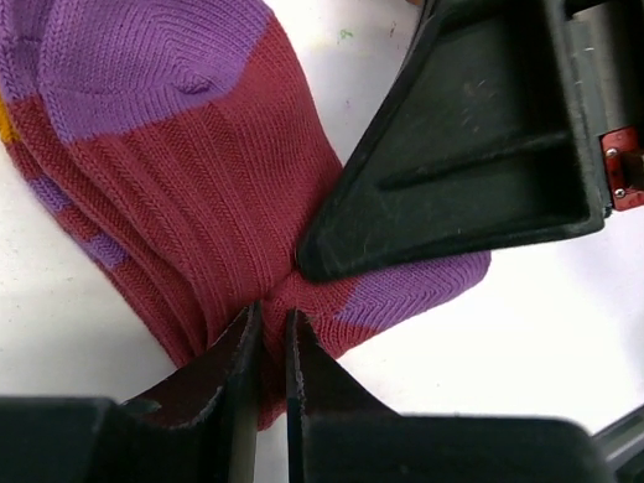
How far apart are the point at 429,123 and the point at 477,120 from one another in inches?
0.46

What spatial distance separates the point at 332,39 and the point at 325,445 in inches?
7.62

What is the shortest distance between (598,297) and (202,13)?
0.991ft

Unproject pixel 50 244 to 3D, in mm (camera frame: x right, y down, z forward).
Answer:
(-74, 1, 127)

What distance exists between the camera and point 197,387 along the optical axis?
83 mm

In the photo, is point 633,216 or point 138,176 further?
point 633,216

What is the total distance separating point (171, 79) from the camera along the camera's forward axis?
0.129m

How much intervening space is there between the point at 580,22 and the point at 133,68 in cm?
10.5

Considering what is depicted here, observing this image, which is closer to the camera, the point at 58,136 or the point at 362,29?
the point at 58,136

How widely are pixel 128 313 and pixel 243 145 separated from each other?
59 mm

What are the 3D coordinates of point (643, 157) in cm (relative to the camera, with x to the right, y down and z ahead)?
(6.9, -1.8, 10.9)

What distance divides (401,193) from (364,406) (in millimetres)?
70

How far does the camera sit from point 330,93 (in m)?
0.196

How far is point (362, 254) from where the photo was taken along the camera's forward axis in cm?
13.9

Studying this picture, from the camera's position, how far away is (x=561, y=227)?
4.76 inches

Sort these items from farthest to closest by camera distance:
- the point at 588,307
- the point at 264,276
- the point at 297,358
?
the point at 588,307
the point at 264,276
the point at 297,358

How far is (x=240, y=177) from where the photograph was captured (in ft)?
0.456

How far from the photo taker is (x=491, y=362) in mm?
243

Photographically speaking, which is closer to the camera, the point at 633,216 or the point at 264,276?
the point at 264,276

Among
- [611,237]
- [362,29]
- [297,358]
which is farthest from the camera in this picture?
[611,237]

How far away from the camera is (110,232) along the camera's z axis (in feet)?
0.406

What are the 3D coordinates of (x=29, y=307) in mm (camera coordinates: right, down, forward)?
(-77, 17, 122)

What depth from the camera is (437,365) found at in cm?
21.9
